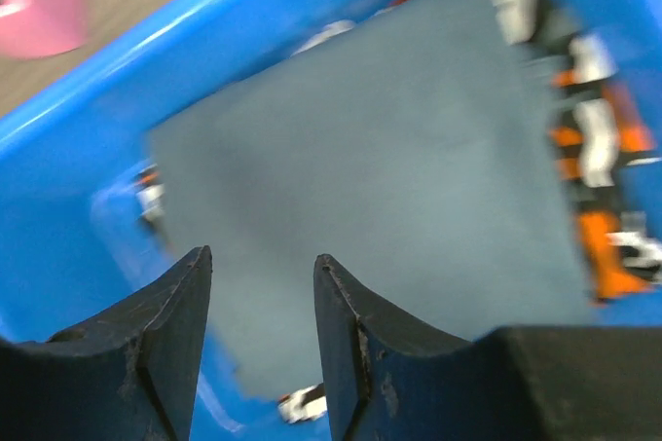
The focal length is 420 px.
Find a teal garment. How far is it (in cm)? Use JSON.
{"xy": [368, 158], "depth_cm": 26.7}
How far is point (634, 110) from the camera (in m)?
0.22
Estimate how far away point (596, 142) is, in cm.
23.4
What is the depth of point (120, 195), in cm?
35.3
